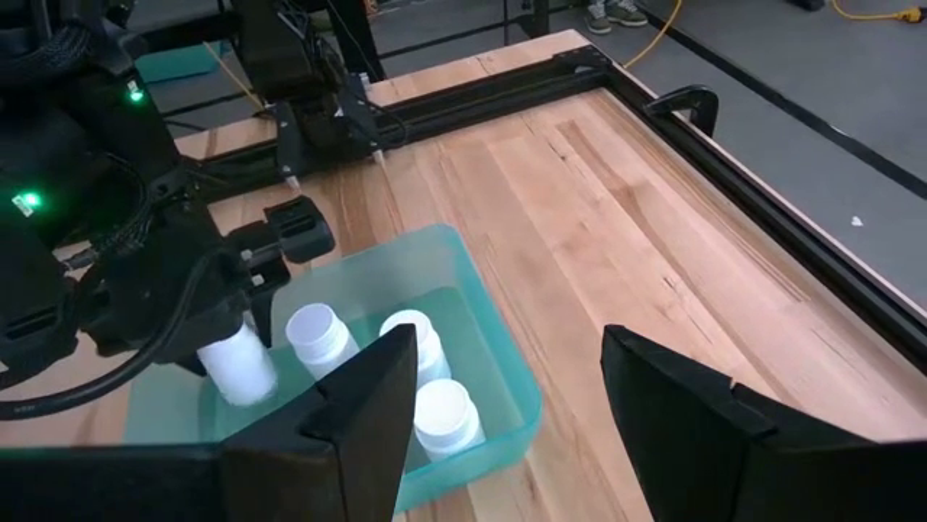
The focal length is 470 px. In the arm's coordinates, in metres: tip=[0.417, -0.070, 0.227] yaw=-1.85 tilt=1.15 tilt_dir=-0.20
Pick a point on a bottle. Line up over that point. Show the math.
Bottle: pixel (320, 338)
Going straight down, the gripper lands: below the image
Gap right in the image ≈ -0.144 m
Gap up in the image ≈ 0.127 m
Image right, in the arm's axes = (cos(yaw), sin(yaw)) = (cos(-1.85), sin(-1.85)) = (-0.276, -0.961)
Image up, in the arm's axes = (-sin(yaw), cos(yaw)) = (0.961, -0.276)
Move = gap right · image right + gap up · image up = -0.144 · (-0.276, -0.961) + 0.127 · (0.961, -0.276) = (0.162, 0.103) m
New position = tip + move = (0.417, -0.070) + (0.162, 0.103) = (0.579, 0.033) m
Distance to move = √(0.162² + 0.103²) = 0.192 m
Already lined up (within 0.02 m)? 0.192 ≥ 0.02, so no
